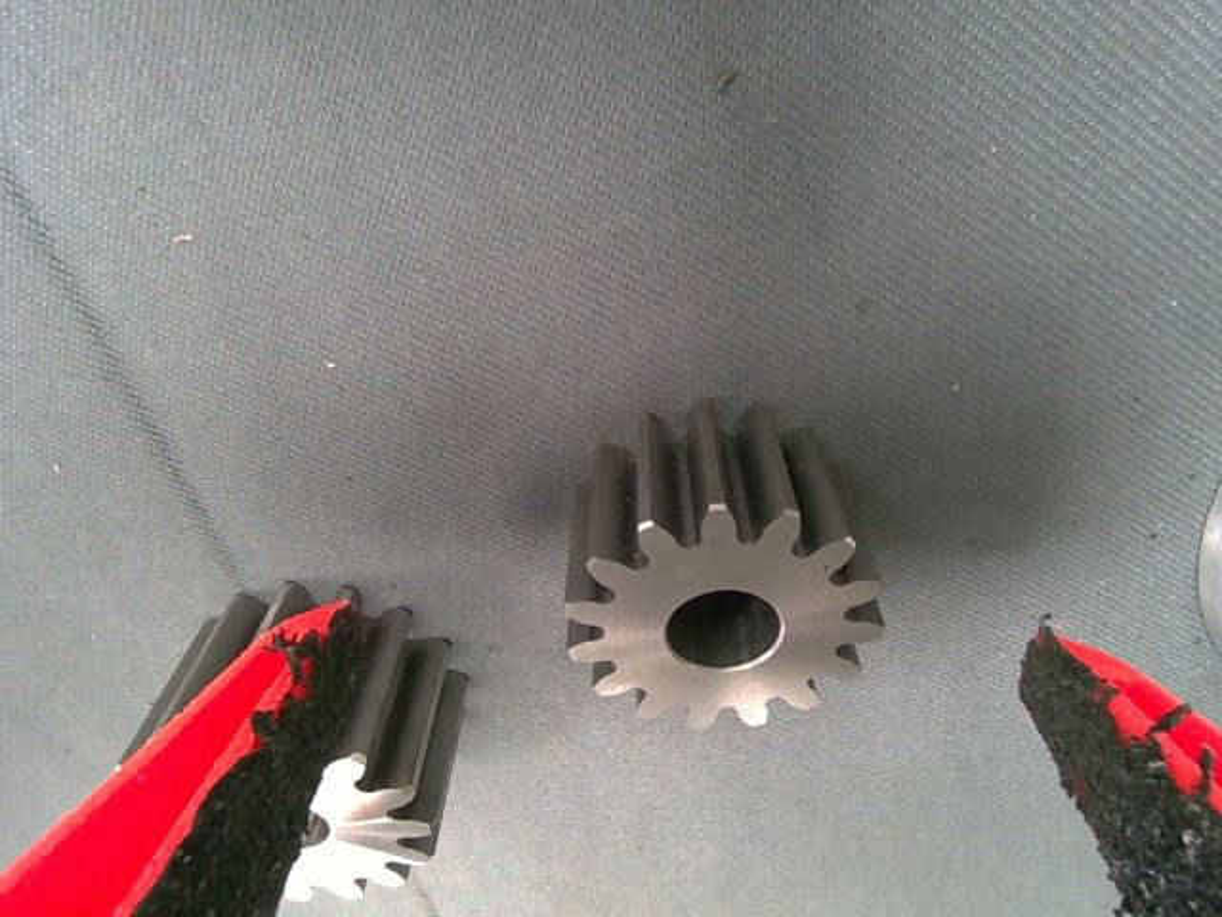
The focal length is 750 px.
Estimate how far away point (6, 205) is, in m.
0.090
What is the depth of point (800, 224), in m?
0.094
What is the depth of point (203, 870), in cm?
6.2
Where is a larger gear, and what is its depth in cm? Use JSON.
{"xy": [694, 583], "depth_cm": 9.4}
